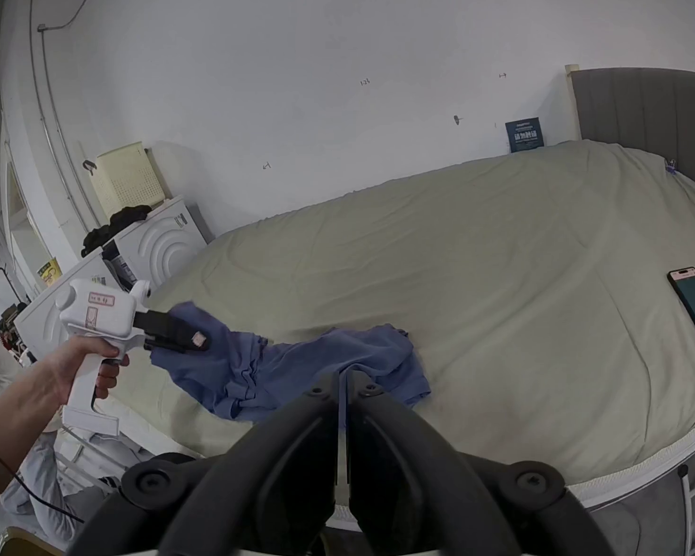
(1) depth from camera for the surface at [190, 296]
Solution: Approx. 0.816 meters
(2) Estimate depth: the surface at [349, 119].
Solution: Approx. 1.091 meters
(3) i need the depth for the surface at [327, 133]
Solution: Approx. 1.150 meters
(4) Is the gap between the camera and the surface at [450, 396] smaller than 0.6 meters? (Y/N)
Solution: Y
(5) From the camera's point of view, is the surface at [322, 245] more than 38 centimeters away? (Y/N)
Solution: Y
